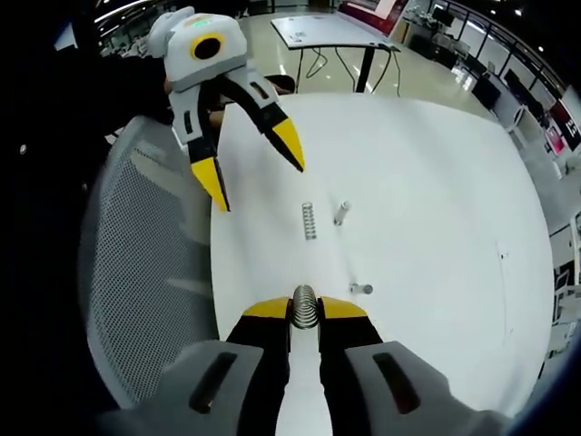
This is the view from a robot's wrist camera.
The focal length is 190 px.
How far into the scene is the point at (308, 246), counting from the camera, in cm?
26.8
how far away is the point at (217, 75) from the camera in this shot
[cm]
13.6
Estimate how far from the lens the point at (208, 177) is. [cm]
14.4
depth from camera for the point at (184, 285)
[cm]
23.7
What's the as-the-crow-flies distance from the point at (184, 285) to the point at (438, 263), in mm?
403
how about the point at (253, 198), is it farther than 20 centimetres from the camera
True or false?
true
